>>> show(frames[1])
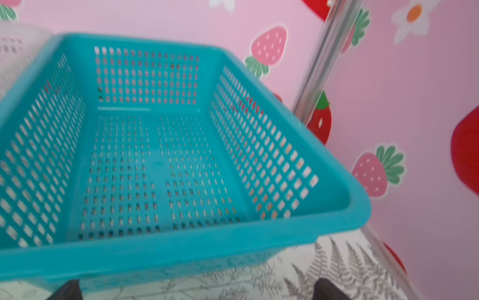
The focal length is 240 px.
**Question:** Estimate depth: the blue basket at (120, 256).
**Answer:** Roughly 9.8 centimeters from the viewpoint.

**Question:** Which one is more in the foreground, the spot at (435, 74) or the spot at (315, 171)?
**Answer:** The closer one is the spot at (315, 171).

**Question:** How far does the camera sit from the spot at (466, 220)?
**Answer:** Around 27.9 centimeters.

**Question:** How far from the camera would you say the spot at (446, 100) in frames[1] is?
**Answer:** 30.5 centimeters, roughly.

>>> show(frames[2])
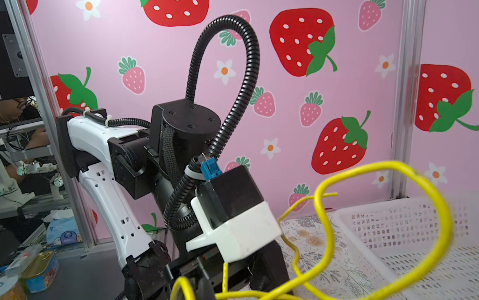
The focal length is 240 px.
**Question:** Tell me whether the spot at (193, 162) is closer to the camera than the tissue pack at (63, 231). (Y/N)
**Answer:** Y.

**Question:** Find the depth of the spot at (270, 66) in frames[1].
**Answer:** Estimated at 48.4 centimeters.

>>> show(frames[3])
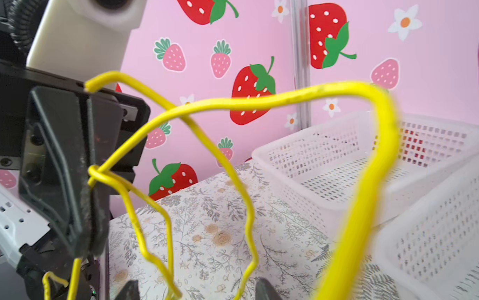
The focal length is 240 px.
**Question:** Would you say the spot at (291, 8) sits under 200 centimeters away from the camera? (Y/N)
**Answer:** Y.

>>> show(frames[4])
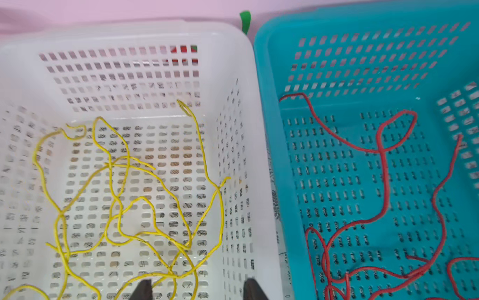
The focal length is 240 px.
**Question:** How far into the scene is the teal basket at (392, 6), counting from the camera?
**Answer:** 25.4 centimeters from the camera.

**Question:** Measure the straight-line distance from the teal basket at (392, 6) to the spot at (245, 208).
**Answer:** Somewhere around 22.6 centimeters.

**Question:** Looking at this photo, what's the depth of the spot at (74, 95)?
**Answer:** About 25.3 centimeters from the camera.

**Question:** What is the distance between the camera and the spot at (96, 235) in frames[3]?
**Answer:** That's 8.6 centimeters.

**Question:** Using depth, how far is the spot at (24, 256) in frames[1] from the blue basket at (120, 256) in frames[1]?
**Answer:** About 4.0 centimeters apart.

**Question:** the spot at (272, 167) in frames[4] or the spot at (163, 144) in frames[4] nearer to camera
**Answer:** The spot at (272, 167) in frames[4].

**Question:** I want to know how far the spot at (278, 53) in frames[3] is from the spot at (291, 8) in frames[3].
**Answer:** Roughly 12.4 centimeters.

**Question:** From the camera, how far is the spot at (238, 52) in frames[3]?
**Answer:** 72.9 centimeters or so.

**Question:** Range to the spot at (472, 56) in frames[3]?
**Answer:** Estimated at 52.6 centimeters.

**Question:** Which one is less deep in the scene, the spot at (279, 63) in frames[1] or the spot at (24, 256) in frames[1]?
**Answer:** The spot at (24, 256) in frames[1] sits closer.

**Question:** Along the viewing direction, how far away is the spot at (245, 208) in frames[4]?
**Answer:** I'd estimate 18.8 centimeters.

